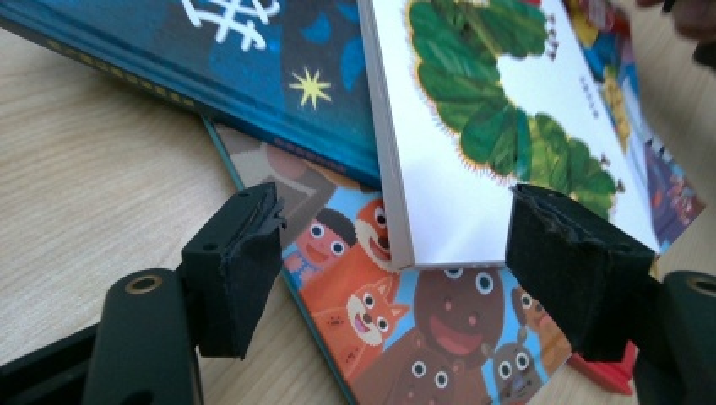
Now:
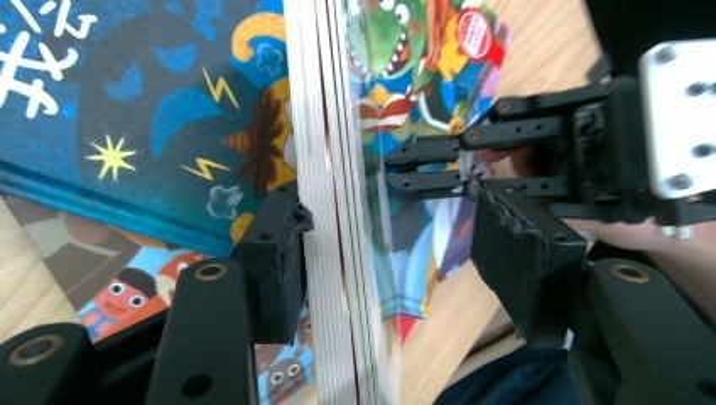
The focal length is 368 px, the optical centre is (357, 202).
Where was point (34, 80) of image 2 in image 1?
[248, 20]
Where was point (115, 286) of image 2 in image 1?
[315, 227]
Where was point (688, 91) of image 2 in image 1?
out of view
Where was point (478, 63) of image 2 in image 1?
[609, 35]
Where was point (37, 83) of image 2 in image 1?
[250, 23]
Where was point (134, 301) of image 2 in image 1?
[335, 247]
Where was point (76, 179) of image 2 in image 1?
[281, 104]
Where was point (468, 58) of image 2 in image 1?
[598, 31]
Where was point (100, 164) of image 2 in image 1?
[301, 92]
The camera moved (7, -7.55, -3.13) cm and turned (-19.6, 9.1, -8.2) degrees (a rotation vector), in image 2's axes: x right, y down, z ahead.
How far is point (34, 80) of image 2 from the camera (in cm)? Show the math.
In image 1: (248, 20)
Lens distortion: small
Corrected for the turn = (248, 20) rotated by (19.6, -9.1, 8.2) degrees = (184, -228)
Parallax in y = -228 - 80 = -308 px
Pixels from centre = -228 - 202 = -430 px
Depth = (focal length * move down - pixels from centre * move ahead) / parallax = (368 * (-7.55) - (-430) * (-3.13)) / (-308) = (-2778.4 - 1345.9) / (-308) = -4124.3 / (-308) = 13.4 cm
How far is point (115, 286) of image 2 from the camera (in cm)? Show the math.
In image 1: (315, 227)
Lens distortion: small
Corrected for the turn = (315, 227) rotated by (19.6, -9.1, 8.2) degrees = (257, 86)
Parallax in y = 86 - 286 = -200 px
Pixels from centre = 86 - 202 = -116 px
Depth = (focal length * move down - pixels from centre * move ahead) / parallax = (368 * (-7.55) - (-116) * (-3.13)) / (-200) = (-2778.4 - 363.08) / (-200) = -3141.48 / (-200) = 15.7 cm
